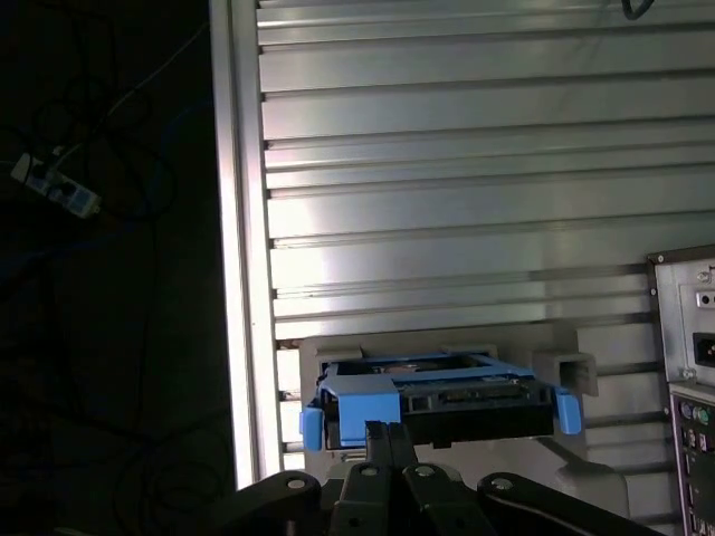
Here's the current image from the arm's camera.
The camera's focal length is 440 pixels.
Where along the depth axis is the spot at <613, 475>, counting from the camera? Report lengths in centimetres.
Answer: 20.2cm.
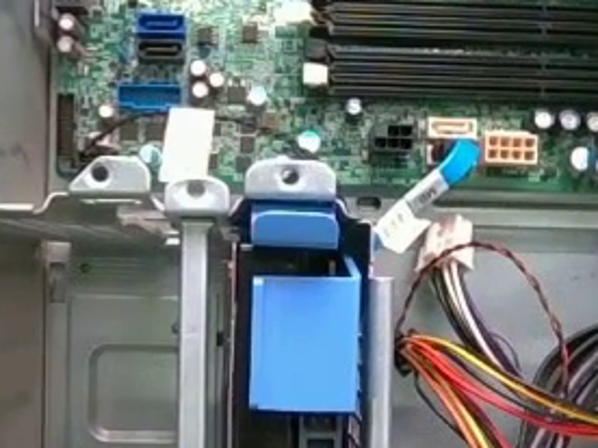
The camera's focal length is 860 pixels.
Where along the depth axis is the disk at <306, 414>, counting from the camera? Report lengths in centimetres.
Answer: 16.9cm.
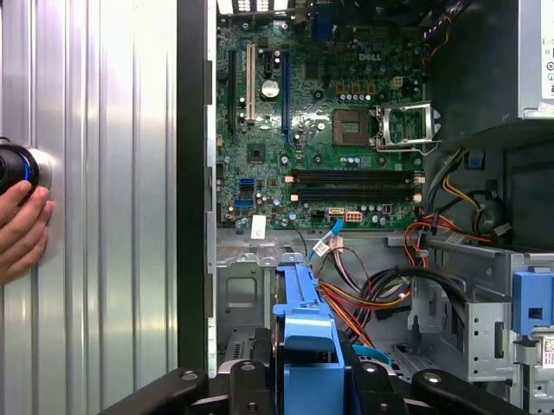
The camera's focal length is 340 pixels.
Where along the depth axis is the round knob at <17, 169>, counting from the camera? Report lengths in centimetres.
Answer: 36.4cm.
